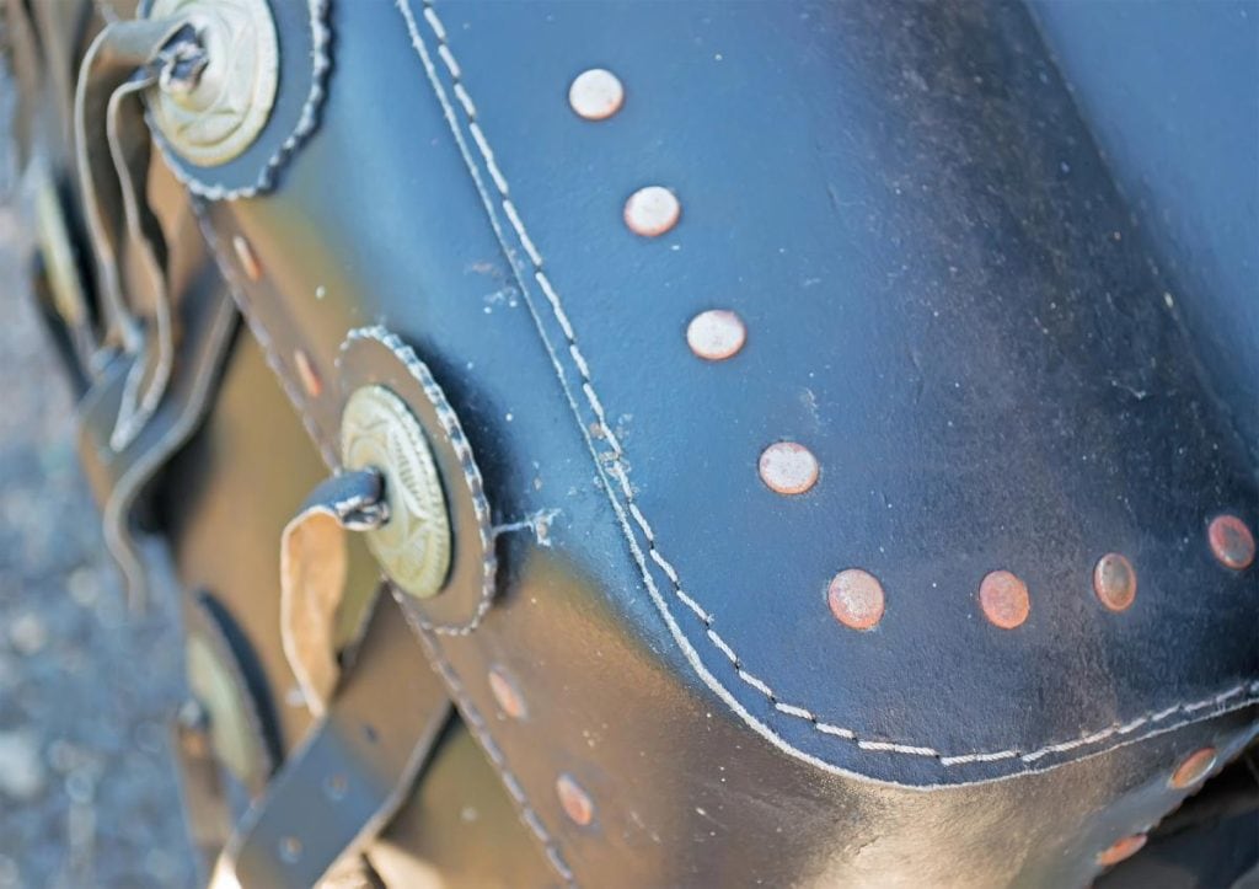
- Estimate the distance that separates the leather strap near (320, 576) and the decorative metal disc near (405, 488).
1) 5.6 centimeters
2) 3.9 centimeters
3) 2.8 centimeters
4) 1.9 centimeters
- 1
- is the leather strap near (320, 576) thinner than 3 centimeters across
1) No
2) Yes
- 2
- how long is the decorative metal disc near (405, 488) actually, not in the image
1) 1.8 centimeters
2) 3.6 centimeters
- 2
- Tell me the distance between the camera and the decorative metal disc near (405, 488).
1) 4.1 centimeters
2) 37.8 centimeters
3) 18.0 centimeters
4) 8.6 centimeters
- 2
